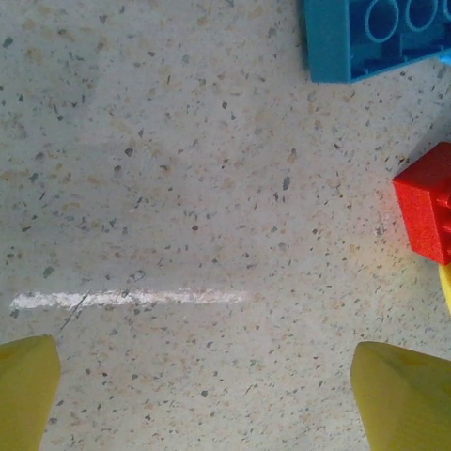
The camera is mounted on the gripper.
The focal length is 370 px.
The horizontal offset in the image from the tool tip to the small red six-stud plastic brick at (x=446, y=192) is 10.1 centimetres to the right.
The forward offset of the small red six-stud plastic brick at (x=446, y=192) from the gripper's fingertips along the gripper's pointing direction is 7.6 centimetres.
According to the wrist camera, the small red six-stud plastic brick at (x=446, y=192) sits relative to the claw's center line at 1.6 centimetres up.
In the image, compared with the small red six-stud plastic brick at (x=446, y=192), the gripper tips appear lower.
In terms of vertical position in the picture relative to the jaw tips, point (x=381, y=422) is further down.
